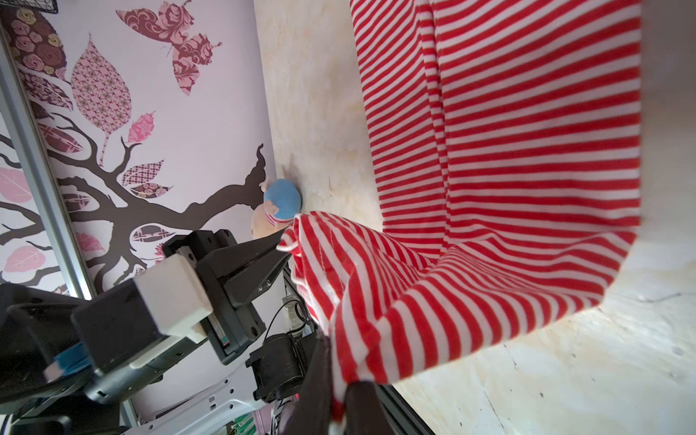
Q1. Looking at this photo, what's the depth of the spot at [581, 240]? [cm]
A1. Approx. 14.3 cm.

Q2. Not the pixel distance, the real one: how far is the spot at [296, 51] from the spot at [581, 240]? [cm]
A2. Approx. 45.2 cm.

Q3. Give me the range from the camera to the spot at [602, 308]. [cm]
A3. Approx. 14.6 cm.

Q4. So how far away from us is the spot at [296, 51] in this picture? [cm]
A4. Approx. 42.0 cm.

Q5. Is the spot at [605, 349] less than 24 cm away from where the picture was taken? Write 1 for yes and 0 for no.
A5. 1

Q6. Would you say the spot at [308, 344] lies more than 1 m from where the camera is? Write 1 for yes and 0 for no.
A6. 0

